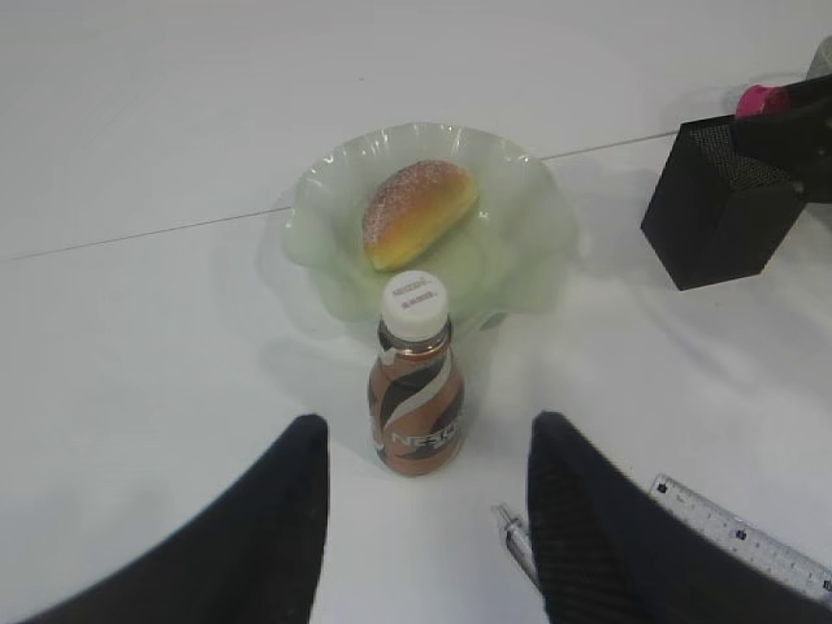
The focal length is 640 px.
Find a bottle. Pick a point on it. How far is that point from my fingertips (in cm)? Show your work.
Where the fingertips would meet: pixel (429, 459), depth ~ 12.0 cm
Bottle: pixel (414, 389), depth ~ 33.4 cm
Forward = object depth - fingertip depth = 33.4 - 12.0 = 21.4 cm
Right of the fingertips ~ -0.4 cm
Down from the fingertips ~ 2.0 cm
Distance = sqrt(forward**2 + right**2 + down**2) = sqrt(21.4**2 + (-0.4)**2 + 2.0**2) = 21.5 cm
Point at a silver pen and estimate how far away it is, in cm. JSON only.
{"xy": [515, 538], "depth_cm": 38.6}
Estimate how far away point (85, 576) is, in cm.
38.1
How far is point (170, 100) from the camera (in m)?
0.650
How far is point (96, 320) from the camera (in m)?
0.490
